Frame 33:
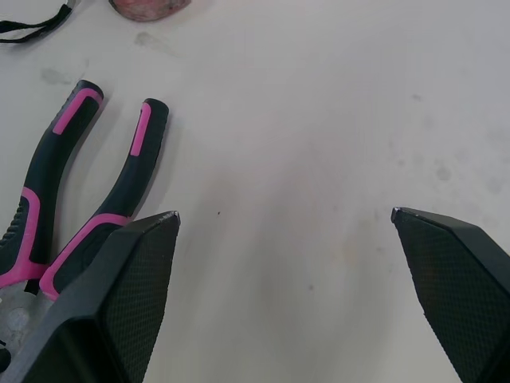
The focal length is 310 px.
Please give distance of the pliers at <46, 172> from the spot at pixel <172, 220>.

0.091 m

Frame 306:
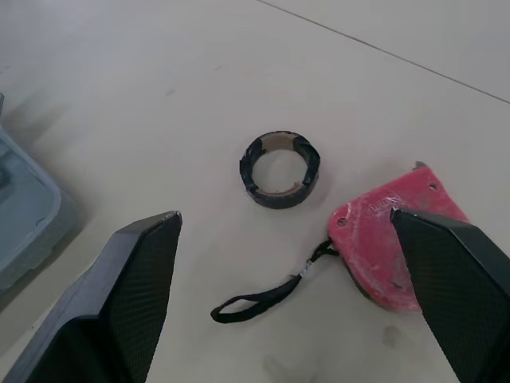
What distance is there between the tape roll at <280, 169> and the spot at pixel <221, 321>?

0.087 m

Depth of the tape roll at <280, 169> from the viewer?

0.181 m

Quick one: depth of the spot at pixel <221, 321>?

0.142 m

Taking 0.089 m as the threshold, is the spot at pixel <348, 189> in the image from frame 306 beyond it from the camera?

yep

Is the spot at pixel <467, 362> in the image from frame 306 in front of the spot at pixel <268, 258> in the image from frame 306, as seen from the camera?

yep

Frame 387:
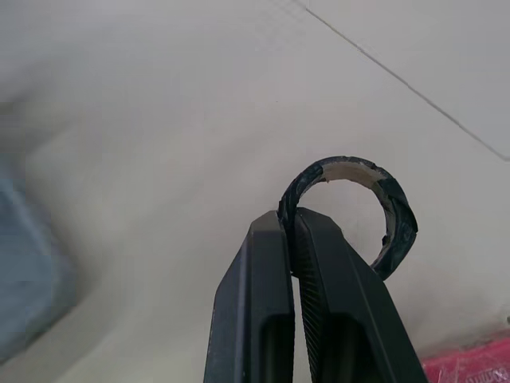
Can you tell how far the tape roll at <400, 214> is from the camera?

0.086 m

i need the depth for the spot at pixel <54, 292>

0.124 m

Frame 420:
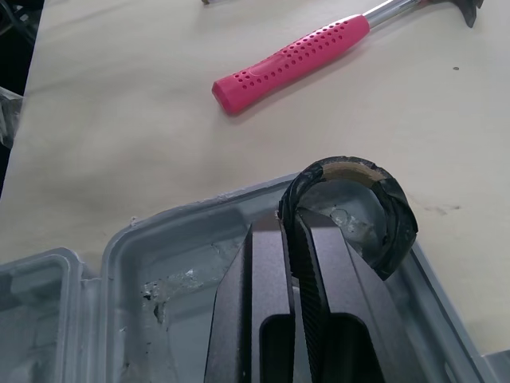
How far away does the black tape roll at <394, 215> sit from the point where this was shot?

0.097 m

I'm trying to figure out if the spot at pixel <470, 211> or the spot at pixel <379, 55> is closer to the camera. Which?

the spot at pixel <470, 211>

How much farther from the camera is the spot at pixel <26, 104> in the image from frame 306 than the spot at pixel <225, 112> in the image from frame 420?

0.035 m

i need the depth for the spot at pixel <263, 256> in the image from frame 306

0.158 m

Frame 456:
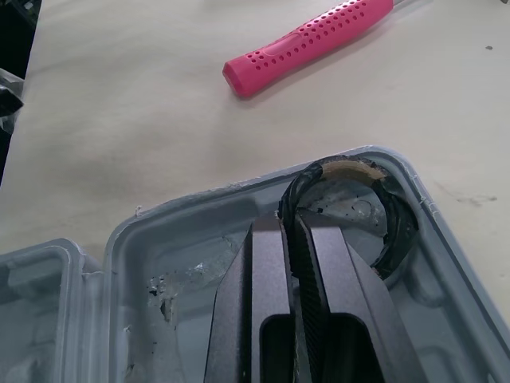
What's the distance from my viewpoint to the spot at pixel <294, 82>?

0.179 m

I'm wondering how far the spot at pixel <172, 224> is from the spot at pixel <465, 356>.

0.109 m

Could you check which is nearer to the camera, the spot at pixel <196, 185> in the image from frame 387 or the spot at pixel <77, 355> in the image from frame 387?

the spot at pixel <77, 355> in the image from frame 387

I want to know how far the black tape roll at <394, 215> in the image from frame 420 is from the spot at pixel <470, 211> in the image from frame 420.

0.057 m

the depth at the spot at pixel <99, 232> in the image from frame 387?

0.142 m

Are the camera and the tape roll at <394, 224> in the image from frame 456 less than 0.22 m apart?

yep

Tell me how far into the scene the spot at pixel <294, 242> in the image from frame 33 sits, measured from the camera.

0.145 m

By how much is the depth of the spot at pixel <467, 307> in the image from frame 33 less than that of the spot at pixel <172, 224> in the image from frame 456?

0.058 m

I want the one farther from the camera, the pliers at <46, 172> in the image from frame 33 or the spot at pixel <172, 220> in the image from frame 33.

the pliers at <46, 172> in the image from frame 33

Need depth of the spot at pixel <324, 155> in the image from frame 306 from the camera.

0.181 m

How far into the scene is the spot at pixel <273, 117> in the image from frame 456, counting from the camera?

0.169 m

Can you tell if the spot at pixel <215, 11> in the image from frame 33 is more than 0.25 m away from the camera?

nope

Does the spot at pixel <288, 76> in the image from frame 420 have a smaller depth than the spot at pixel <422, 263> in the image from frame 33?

nope

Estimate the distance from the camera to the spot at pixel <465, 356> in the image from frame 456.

0.093 m

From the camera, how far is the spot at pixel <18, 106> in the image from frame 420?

0.234 m

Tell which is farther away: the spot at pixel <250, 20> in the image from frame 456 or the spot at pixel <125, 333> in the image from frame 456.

the spot at pixel <250, 20> in the image from frame 456

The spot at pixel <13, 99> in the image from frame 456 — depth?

0.216 m

